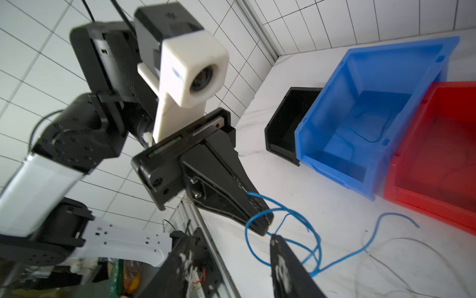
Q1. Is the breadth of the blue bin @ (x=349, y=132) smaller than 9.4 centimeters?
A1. No

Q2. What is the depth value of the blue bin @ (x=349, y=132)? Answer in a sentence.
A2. The range from the camera to the blue bin @ (x=349, y=132) is 15.3 inches.

